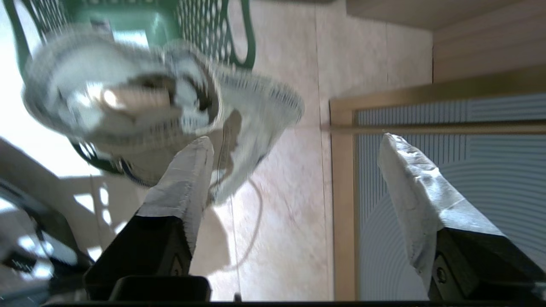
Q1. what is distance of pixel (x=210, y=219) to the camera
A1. Roughly 80.1 cm from the viewpoint.

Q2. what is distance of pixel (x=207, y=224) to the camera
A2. Roughly 79.8 cm from the viewpoint.

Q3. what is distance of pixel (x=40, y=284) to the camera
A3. Roughly 44.7 cm from the viewpoint.

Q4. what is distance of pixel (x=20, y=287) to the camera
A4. Roughly 43.6 cm from the viewpoint.

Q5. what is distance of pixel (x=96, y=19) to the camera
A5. Roughly 57.3 cm from the viewpoint.

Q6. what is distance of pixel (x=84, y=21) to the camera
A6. Roughly 57.1 cm from the viewpoint.

